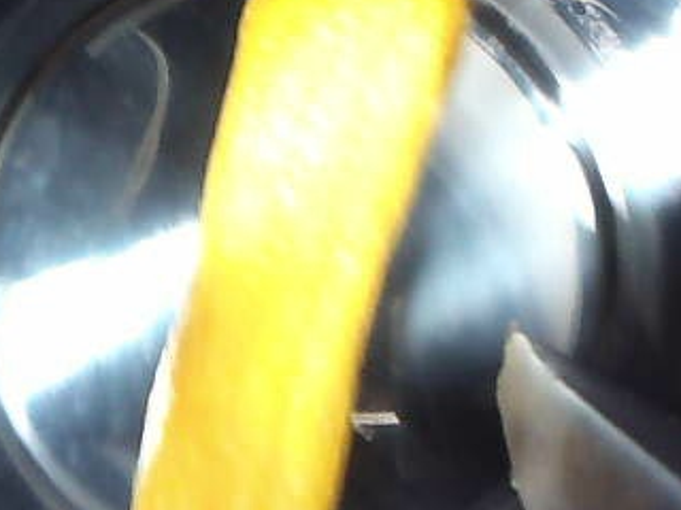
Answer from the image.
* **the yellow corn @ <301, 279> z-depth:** 6 inches
